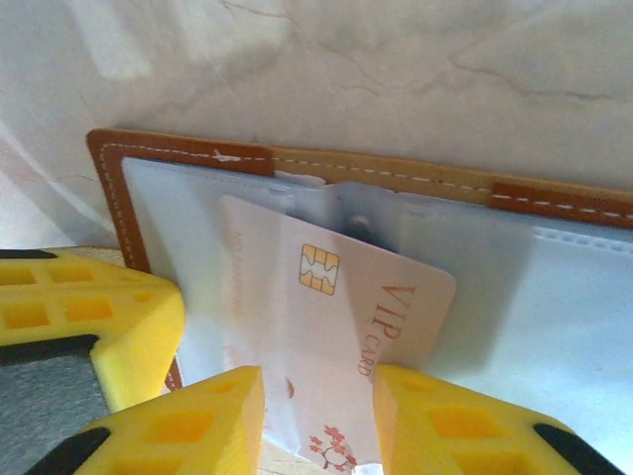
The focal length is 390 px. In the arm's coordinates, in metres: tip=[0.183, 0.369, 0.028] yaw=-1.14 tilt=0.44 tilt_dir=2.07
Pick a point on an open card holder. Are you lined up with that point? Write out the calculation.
Open card holder: pixel (178, 155)
Spot straight below the gripper: (329, 366)
Gap right in the picture: about -0.041 m
Gap up in the picture: about 0.048 m
Picture right, in the arm's axes = (cos(yaw), sin(yaw)) = (cos(-1.14), sin(-1.14)) = (0.418, -0.909)
Picture up, in the arm's axes = (-sin(yaw), cos(yaw)) = (0.909, 0.418)
Move = gap right * picture right + gap up * picture up = -0.041 * (0.418, -0.909) + 0.048 * (0.909, 0.418) = (0.026, 0.057) m
Goal = tip + move = (0.183, 0.369) + (0.026, 0.057) = (0.209, 0.426) m
Length of the move = sqrt(0.026^2 + 0.057^2) = 0.063 m
Lined up (within 0.02 m)? 0.063 >= 0.02, so no
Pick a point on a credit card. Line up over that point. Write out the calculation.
Credit card: pixel (336, 296)
Spot straight below the gripper: (329, 366)
Gap right in the picture: about 0.002 m
Gap up in the picture: about 0.021 m
Picture right, in the arm's axes = (cos(yaw), sin(yaw)) = (cos(-1.14), sin(-1.14)) = (0.418, -0.909)
Picture up, in the arm's axes = (-sin(yaw), cos(yaw)) = (0.909, 0.418)
Move = gap right * picture right + gap up * picture up = 0.002 * (0.418, -0.909) + 0.021 * (0.909, 0.418) = (0.020, 0.007) m
Goal = tip + move = (0.183, 0.369) + (0.020, 0.007) = (0.203, 0.376) m
Length of the move = sqrt(0.020^2 + 0.007^2) = 0.021 m
Already lined up (within 0.02 m)? 0.021 >= 0.02, so no
